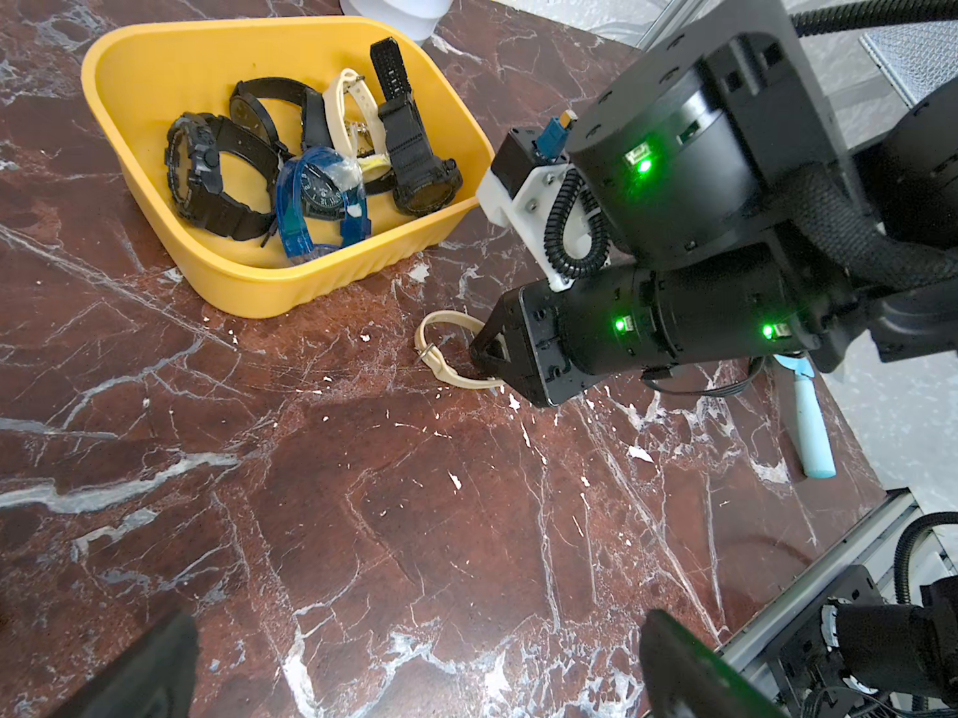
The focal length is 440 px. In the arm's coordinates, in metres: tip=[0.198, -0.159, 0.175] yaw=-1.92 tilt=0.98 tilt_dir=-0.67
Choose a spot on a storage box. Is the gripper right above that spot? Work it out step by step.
Storage box: at (158, 71)
Where the gripper would land: (288, 620)
Gap right in the image ~ -0.120 m
Gap up in the image ~ 0.276 m
Image right, in the arm's axes = (cos(yaw), sin(yaw)) = (cos(-1.92), sin(-1.92)) = (-0.342, -0.940)
Image up, in the arm's axes = (-sin(yaw), cos(yaw)) = (0.940, -0.342)
Move = gap right * image right + gap up * image up = -0.120 * (-0.342, -0.940) + 0.276 * (0.940, -0.342) = (0.300, 0.018) m
Goal = tip + move = (0.198, -0.159) + (0.300, 0.018) = (0.498, -0.141) m
Length of the move = sqrt(0.300**2 + 0.018**2) = 0.301 m
Lined up (within 0.02 m)? 0.301 >= 0.02, so no
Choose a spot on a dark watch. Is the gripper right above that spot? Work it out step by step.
Dark watch: at (249, 115)
Where the gripper would land: (288, 620)
Gap right in the image ~ -0.069 m
Gap up in the image ~ 0.286 m
Image right, in the arm's axes = (cos(yaw), sin(yaw)) = (cos(-1.92), sin(-1.92)) = (-0.342, -0.940)
Image up, in the arm's axes = (-sin(yaw), cos(yaw)) = (0.940, -0.342)
Move = gap right * image right + gap up * image up = -0.069 * (-0.342, -0.940) + 0.286 * (0.940, -0.342) = (0.292, -0.033) m
Goal = tip + move = (0.198, -0.159) + (0.292, -0.033) = (0.490, -0.192) m
Length of the move = sqrt(0.292**2 + (-0.033)**2) = 0.294 m
Lined up (within 0.02 m)? 0.294 >= 0.02, so no
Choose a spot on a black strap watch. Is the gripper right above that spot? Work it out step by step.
Black strap watch: at (201, 136)
Where the gripper would land: (288, 620)
Gap right in the image ~ -0.088 m
Gap up in the image ~ 0.232 m
Image right, in the arm's axes = (cos(yaw), sin(yaw)) = (cos(-1.92), sin(-1.92)) = (-0.342, -0.940)
Image up, in the arm's axes = (-sin(yaw), cos(yaw)) = (0.940, -0.342)
Move = gap right * image right + gap up * image up = -0.088 * (-0.342, -0.940) + 0.232 * (0.940, -0.342) = (0.248, 0.003) m
Goal = tip + move = (0.198, -0.159) + (0.248, 0.003) = (0.446, -0.156) m
Length of the move = sqrt(0.248**2 + 0.003**2) = 0.248 m
Lined up (within 0.02 m)? 0.248 >= 0.02, so no
